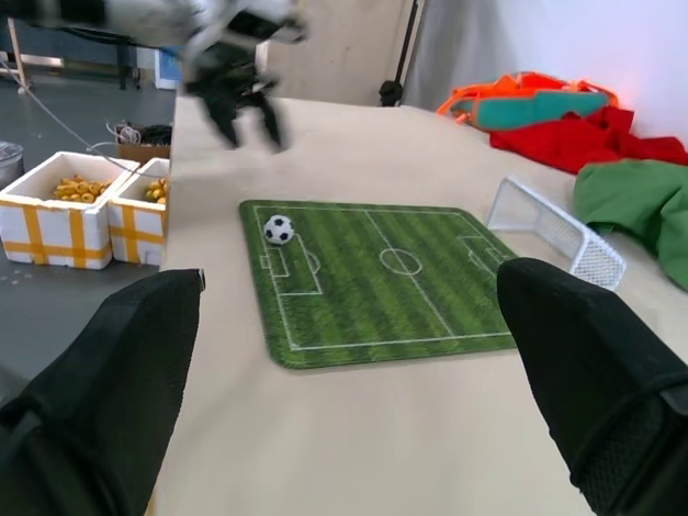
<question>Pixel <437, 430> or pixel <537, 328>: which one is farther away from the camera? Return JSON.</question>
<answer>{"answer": "pixel <437, 430>"}</answer>
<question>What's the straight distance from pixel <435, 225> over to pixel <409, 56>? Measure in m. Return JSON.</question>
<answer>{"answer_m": 1.024}</answer>
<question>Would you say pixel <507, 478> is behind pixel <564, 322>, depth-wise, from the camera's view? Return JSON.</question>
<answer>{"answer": true}</answer>
